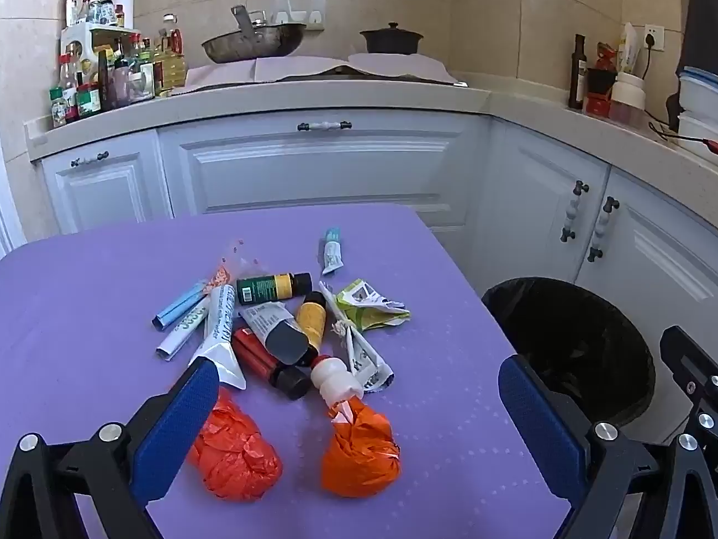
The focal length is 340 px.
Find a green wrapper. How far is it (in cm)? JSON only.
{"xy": [373, 303], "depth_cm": 26.4}
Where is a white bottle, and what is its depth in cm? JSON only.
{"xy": [334, 378], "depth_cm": 20.7}
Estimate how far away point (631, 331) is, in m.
0.37
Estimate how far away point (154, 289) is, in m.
0.32
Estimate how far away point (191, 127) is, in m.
0.65
